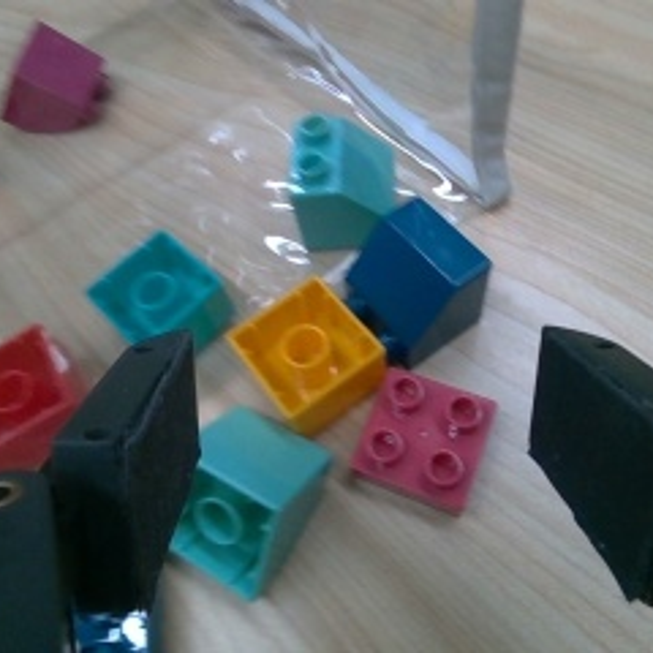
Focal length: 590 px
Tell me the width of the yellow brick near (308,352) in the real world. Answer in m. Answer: around 0.031 meters
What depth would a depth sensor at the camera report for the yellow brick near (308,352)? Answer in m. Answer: around 0.166 meters
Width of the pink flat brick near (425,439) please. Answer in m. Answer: around 0.030 meters
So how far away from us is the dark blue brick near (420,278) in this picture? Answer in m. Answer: around 0.160 meters
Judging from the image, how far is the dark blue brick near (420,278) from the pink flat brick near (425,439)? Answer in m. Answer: around 0.043 meters
